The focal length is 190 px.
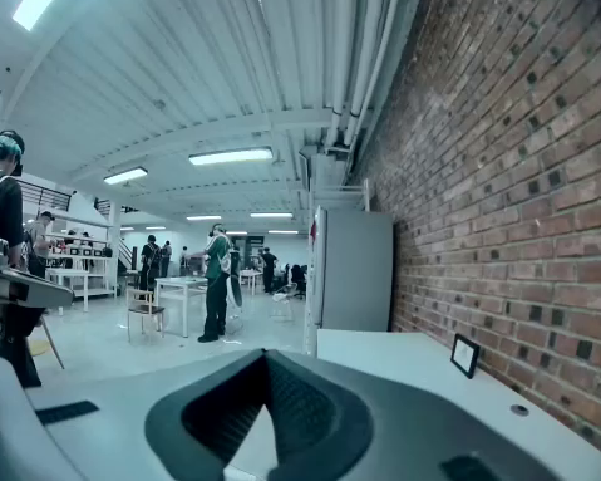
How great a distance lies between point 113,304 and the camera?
9.038 feet

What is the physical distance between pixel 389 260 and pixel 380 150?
1121 mm

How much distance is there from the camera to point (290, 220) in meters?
4.51

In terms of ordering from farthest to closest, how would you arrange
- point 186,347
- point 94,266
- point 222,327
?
point 94,266
point 222,327
point 186,347

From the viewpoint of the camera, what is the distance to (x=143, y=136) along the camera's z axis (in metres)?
2.15

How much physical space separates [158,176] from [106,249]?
231.8 centimetres

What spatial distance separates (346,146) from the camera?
7.513 ft

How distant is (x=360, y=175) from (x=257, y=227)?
2703 millimetres

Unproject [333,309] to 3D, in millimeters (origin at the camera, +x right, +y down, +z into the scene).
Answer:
(236, 477, 1280)

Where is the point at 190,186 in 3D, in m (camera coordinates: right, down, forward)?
(-2.576, -1.340, 3.979)

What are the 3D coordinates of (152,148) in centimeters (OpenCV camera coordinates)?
(-216.8, -145.7, 221.8)

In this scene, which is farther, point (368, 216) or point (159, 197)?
point (159, 197)

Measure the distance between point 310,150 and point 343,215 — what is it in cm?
174.4

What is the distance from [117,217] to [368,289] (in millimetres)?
5542

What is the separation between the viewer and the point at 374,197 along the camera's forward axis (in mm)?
1983

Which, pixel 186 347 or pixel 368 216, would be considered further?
pixel 186 347

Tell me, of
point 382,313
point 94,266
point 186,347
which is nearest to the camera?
point 382,313

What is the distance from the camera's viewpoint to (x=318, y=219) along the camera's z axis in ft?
4.65

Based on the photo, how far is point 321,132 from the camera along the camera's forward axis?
259.1 cm

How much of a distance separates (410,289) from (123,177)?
437.6 centimetres

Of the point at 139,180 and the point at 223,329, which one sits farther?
the point at 139,180

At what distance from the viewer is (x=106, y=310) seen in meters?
2.34

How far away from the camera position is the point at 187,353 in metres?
1.69
